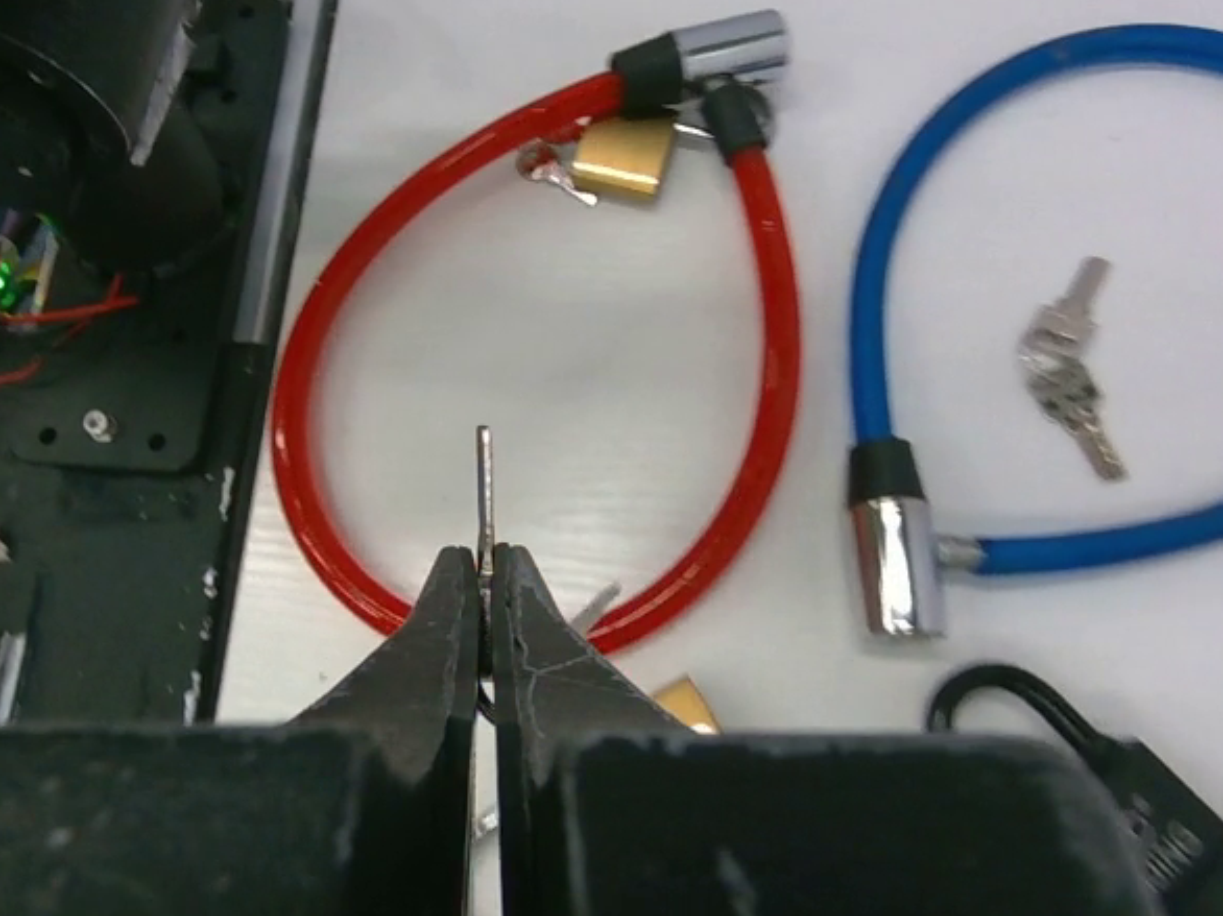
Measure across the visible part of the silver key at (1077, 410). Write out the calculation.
True size ≈ 4.0 cm
Edges: (1052, 372), (1124, 479)
Size in pixels = √((1124 - 1052)² + (479 - 372)²) = 129 px
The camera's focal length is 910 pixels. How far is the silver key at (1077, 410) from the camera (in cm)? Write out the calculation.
Distance = focal length · true size / size in pixels = 910 · 4.0 / 129 = 28.2 cm
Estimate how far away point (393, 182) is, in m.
0.339
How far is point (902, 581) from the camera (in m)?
0.261
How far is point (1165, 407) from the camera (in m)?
0.290
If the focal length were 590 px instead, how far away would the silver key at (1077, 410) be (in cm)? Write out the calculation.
Distance = focal length · true size / size in pixels = 590 · 4.0 / 129 = 18.3 cm
